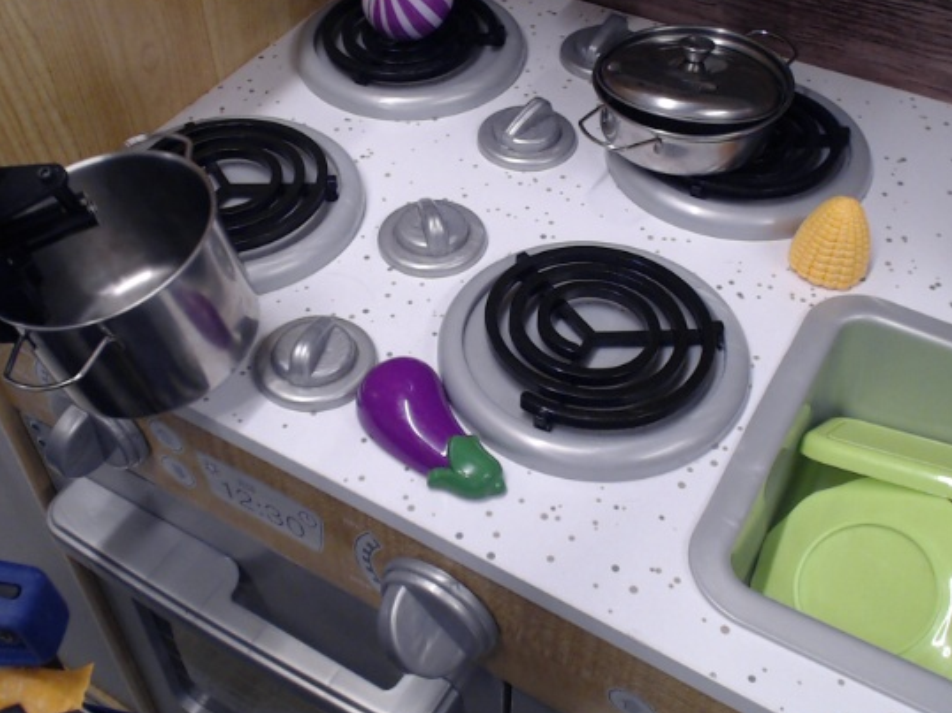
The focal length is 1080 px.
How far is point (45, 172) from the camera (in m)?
0.392
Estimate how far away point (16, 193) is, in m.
0.390
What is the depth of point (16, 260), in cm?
40.0
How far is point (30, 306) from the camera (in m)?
0.425
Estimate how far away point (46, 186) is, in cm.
38.9
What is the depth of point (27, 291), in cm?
41.6
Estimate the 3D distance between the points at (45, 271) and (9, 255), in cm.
4.8
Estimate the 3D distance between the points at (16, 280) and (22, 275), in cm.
0.4
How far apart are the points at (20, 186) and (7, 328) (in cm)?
7.5
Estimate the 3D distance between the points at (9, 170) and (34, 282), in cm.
4.4
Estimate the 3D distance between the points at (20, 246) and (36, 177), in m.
0.030
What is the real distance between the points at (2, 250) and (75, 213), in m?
0.029
